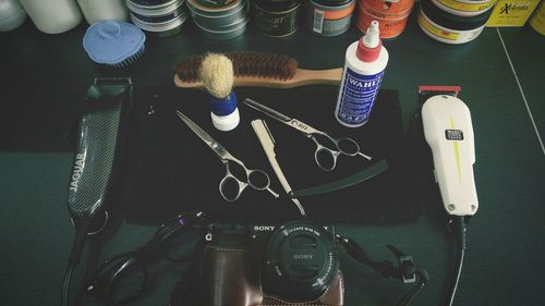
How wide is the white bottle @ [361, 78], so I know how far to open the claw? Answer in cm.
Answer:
Approx. 4.9cm
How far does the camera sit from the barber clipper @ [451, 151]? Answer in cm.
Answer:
Approx. 74.7cm
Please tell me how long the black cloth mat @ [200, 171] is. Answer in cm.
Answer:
Approx. 38.6cm
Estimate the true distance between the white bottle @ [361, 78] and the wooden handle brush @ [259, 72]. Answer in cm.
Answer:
Approx. 17.6cm
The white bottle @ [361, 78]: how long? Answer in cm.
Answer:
Approx. 13.7cm
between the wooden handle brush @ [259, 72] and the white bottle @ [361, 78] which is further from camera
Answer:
The wooden handle brush
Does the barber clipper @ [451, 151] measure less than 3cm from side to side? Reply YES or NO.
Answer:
NO
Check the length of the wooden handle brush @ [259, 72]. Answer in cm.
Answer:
Approx. 23.7cm
